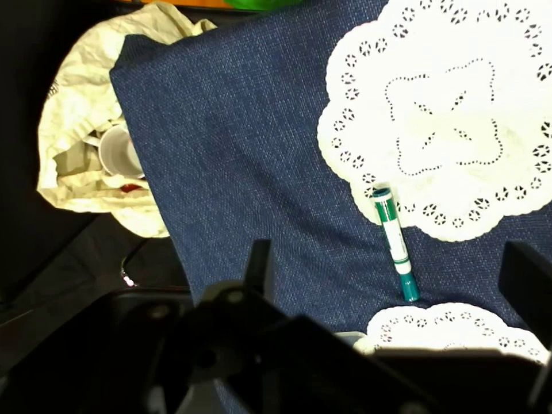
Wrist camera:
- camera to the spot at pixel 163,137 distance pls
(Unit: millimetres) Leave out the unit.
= 504
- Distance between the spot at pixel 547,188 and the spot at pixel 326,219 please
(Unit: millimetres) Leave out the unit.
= 222
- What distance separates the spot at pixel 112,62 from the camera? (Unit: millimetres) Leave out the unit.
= 620
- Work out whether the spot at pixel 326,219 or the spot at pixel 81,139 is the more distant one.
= spot at pixel 81,139
